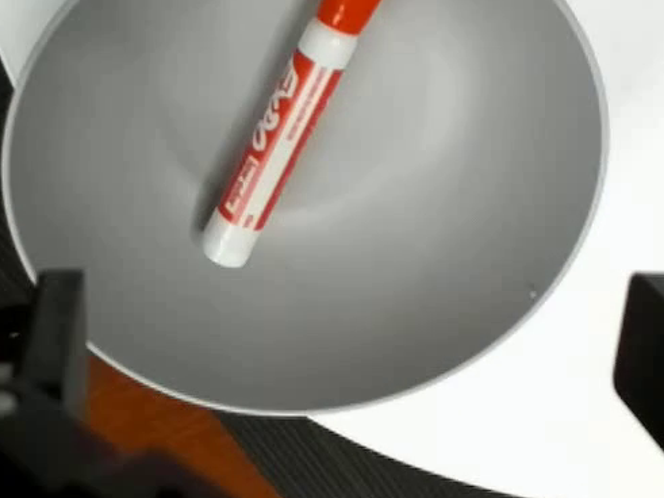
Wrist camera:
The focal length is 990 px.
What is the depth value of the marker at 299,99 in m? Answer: 0.304
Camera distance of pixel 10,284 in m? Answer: 1.226
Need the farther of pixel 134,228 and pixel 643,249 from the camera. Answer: pixel 643,249
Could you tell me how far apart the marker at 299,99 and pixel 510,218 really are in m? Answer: 0.078
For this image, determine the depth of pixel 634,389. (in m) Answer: 0.166
